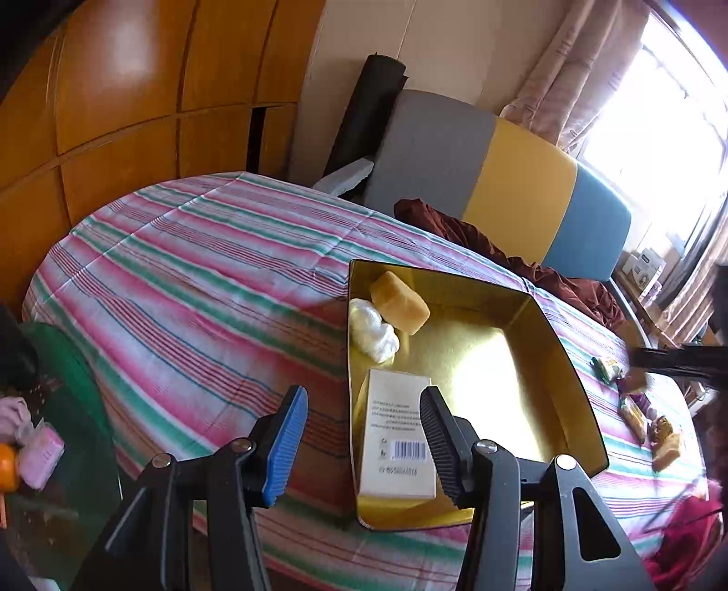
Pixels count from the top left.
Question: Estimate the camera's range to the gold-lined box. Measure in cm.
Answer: 34.1

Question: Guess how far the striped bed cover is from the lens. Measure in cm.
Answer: 31.5

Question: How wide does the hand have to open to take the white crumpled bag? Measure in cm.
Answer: 3.7

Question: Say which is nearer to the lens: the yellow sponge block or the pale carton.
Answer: pale carton

